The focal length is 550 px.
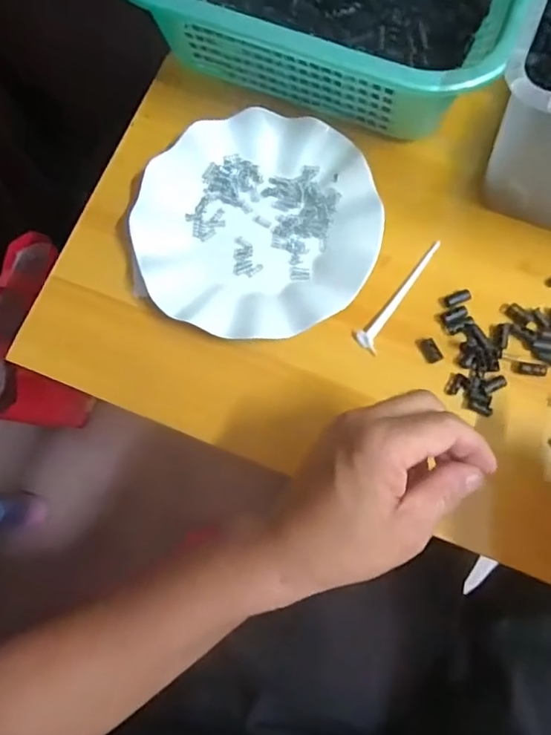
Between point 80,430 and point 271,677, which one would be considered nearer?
point 271,677

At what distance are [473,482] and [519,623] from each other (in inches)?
9.03

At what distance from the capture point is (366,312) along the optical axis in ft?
1.355

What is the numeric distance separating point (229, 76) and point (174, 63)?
65 millimetres

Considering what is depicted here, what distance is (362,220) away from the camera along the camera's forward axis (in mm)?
414

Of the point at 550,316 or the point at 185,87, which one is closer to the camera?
the point at 550,316

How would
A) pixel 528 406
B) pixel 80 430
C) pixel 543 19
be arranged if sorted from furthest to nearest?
pixel 80 430 → pixel 543 19 → pixel 528 406

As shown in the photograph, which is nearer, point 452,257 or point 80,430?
point 452,257

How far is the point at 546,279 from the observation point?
41.6cm

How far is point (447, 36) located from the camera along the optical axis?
0.428m

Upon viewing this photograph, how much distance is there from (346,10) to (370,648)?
50.0cm

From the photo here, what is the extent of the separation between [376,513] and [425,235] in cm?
25.5

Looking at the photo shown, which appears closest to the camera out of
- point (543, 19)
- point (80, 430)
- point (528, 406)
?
point (528, 406)

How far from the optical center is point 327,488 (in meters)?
0.275

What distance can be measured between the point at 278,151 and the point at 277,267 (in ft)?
0.317

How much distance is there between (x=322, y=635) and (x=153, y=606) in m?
0.185

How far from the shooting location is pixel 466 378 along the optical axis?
0.397m

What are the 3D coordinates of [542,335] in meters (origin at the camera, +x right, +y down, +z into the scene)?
(0.194, -0.024, 0.399)

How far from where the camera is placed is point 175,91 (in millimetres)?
474

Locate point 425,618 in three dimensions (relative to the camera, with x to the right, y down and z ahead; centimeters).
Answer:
(12.4, 20.8, 45.3)

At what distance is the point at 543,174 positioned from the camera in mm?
419

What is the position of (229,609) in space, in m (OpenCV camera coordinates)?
(-0.024, 0.124, 0.281)

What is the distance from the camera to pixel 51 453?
2.888 ft
